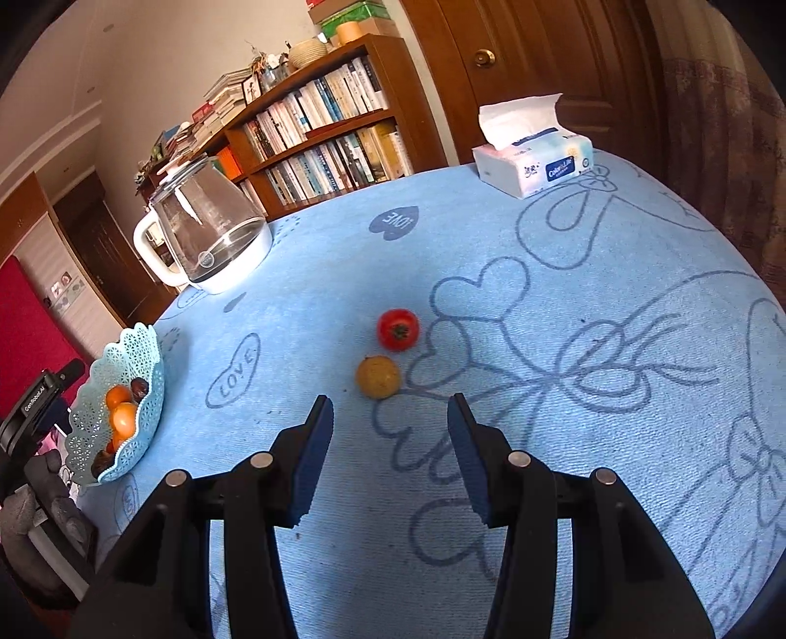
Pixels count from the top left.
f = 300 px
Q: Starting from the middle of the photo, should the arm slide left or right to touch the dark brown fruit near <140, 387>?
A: left
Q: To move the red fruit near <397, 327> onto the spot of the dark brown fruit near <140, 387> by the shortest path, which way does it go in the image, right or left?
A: left
